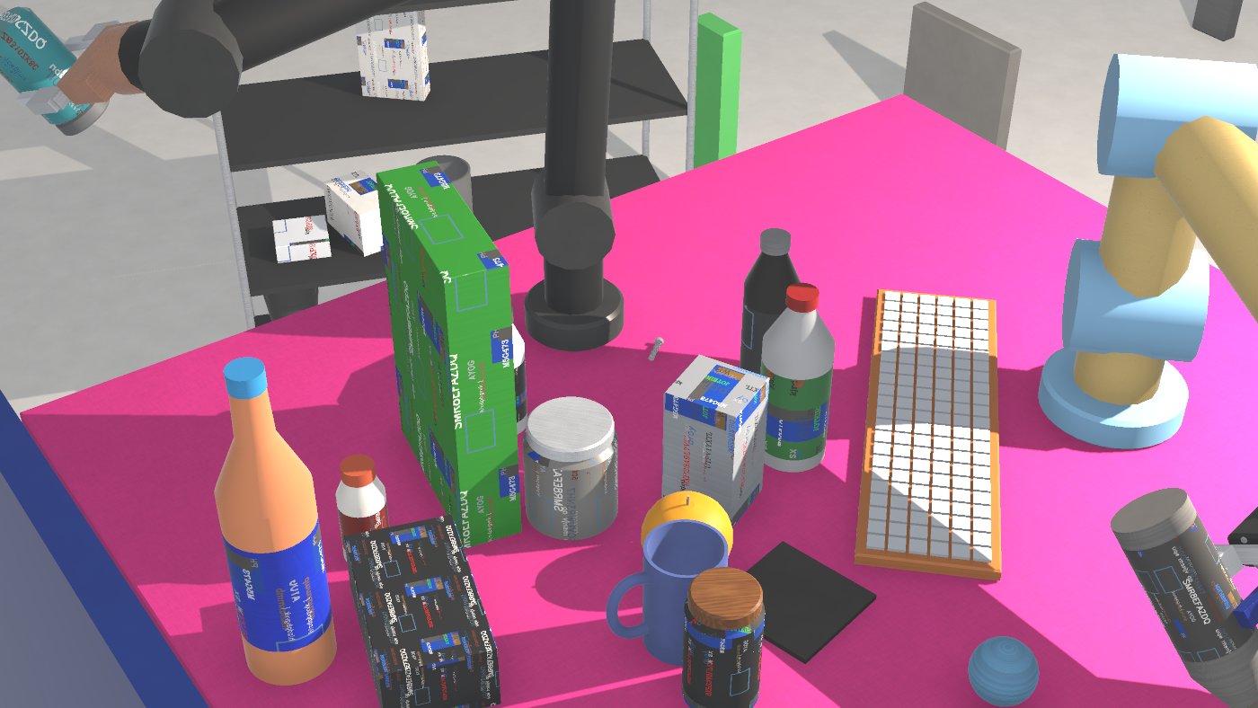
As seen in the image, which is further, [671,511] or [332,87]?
[332,87]

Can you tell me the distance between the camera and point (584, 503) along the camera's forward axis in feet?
4.867

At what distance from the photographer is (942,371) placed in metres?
1.698

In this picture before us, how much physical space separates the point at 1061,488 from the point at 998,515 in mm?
91

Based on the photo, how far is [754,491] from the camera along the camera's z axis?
1.553 m

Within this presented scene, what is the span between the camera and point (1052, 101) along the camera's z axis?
3699 millimetres

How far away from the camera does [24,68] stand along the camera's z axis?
1.527 m

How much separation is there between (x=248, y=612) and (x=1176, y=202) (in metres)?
0.859

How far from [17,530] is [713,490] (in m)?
0.824

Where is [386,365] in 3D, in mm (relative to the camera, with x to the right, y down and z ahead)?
(-254, 12, 1732)

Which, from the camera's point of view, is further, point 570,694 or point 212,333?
point 212,333

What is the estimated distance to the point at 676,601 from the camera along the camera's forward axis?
1347 millimetres

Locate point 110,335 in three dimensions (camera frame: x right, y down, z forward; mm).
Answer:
(-932, -33, 2965)

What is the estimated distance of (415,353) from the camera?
4.910 ft

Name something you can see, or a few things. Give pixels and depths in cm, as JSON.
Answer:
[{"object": "ball", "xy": [1003, 671], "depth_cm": 132.2}, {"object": "keyboard", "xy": [932, 438], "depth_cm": 161.4}]

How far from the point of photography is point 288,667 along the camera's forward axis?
1360 millimetres

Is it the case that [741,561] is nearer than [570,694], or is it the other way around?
[570,694]

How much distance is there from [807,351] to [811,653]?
283 mm
